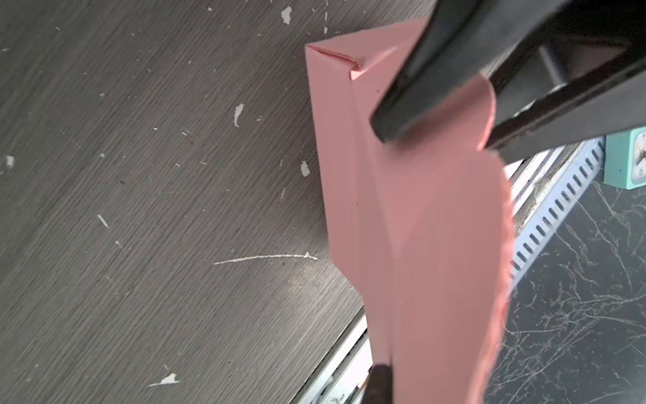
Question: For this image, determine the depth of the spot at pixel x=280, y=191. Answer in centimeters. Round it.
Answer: 28 cm

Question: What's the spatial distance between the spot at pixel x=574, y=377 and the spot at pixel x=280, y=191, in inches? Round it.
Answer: 17 in

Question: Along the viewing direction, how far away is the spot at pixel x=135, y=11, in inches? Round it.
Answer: 10 in

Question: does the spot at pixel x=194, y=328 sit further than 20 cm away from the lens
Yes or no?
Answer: yes

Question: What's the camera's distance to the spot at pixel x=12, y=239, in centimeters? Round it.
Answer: 27 cm

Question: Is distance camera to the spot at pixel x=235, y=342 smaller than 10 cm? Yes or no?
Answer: no

